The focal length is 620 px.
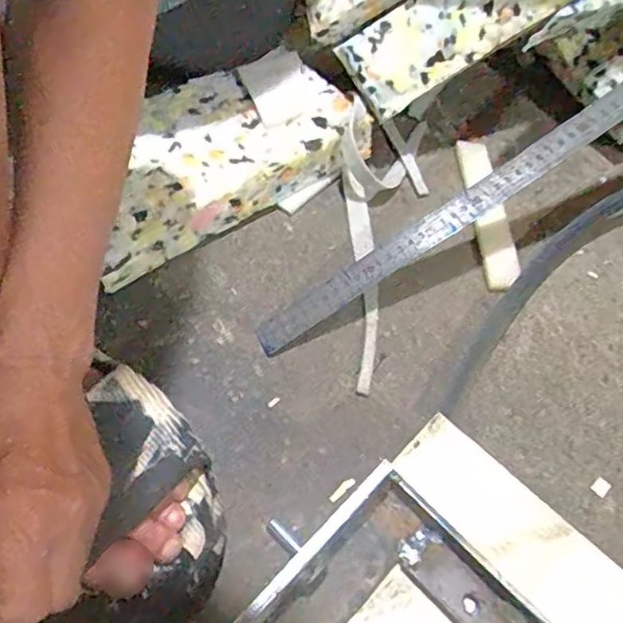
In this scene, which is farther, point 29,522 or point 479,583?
point 479,583

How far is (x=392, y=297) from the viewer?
20.97 inches

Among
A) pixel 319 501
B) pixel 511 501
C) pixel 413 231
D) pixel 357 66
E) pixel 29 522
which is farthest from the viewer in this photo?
pixel 357 66

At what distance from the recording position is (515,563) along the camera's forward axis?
340 millimetres

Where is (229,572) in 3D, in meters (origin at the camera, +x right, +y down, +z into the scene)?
(-0.053, 0.168, 0.398)

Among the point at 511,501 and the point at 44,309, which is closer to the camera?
the point at 44,309

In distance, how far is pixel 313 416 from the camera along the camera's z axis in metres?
0.46

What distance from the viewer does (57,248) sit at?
31.3cm

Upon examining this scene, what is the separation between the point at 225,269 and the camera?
1.731ft

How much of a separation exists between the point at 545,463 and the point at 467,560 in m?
0.16

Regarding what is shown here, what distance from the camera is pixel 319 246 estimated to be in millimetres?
545

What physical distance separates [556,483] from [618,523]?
0.05m

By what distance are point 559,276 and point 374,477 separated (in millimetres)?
313

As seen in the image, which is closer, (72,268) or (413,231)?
(72,268)

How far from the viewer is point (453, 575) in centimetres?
32.3

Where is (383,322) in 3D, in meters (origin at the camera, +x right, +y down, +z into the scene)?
(0.060, 0.009, 0.514)

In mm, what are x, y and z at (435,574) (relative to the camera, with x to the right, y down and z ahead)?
(65, 138, 324)

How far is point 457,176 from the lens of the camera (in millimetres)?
611

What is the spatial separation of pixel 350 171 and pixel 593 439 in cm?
30.2

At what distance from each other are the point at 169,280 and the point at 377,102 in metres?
0.24

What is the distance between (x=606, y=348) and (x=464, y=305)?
11.6 centimetres

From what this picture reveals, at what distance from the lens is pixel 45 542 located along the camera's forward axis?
28.2cm

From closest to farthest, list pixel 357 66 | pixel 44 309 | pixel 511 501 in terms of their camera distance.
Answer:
pixel 44 309 → pixel 511 501 → pixel 357 66
